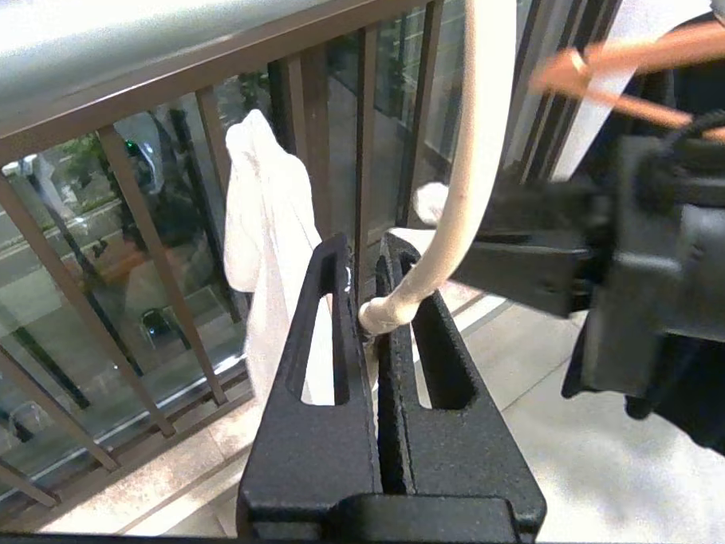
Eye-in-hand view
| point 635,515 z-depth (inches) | 48.7 |
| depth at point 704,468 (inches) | 51.4 |
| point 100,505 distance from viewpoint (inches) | 39.7 |
